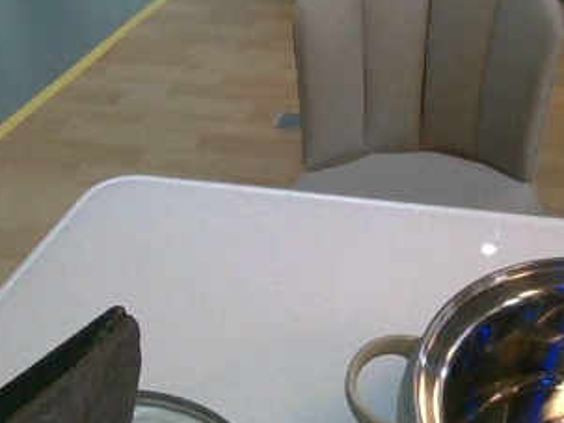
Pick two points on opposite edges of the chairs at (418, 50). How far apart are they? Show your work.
Physical span ≈ 46.8 cm
Endpoints: (293, 38), (558, 65)
Apparent span = √((558 − 293)² + (65 − 38)²) = 266 px
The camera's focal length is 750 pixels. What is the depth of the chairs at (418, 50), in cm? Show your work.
Depth = focal length × physical span ÷ apparent span = 750 × 46.8 ÷ 266 = 132.0 cm
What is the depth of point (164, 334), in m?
0.621
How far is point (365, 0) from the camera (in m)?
1.368
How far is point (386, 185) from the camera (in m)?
1.393
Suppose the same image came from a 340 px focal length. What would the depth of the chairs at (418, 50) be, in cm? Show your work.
Depth = focal length × physical span ÷ apparent span = 340 × 46.8 ÷ 266 = 59.8 cm
